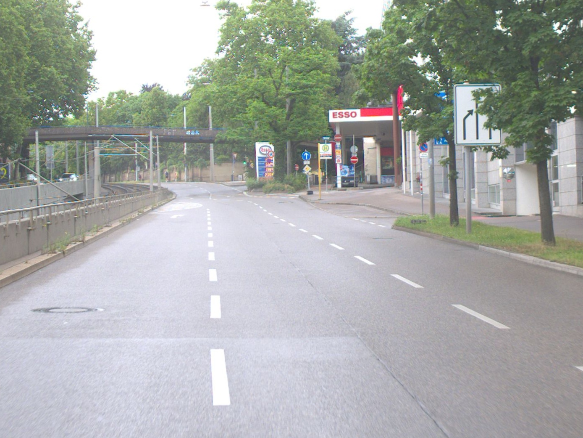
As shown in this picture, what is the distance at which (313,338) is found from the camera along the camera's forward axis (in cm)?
1428

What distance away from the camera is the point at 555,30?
1143 inches

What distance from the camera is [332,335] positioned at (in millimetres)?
14440

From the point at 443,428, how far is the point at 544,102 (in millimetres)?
21622

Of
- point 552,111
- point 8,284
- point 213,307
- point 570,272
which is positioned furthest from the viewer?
point 552,111

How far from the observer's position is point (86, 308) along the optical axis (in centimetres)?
1741

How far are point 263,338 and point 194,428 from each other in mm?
5210

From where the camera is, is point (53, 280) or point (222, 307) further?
point (53, 280)

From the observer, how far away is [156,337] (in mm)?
14332

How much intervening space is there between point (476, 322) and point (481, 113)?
73.9 ft

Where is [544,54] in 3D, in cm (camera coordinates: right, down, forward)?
(513, -332, 2925)

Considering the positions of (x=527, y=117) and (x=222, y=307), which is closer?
(x=222, y=307)

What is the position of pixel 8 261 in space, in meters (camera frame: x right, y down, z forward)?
(-4.67, 0.71, 23.68)

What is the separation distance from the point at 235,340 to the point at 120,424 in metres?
4.87

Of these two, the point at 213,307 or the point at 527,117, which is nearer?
the point at 213,307

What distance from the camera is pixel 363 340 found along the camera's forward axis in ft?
46.1

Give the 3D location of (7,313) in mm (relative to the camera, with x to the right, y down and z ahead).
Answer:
(-3307, 1088, 16707)

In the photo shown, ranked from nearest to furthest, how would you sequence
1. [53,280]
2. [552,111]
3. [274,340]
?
[274,340]
[53,280]
[552,111]

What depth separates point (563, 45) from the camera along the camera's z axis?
100 ft

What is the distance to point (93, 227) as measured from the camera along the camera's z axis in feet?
129

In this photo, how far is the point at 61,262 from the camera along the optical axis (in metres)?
26.6

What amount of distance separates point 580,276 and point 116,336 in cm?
1148

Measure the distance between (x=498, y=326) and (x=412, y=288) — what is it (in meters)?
5.89
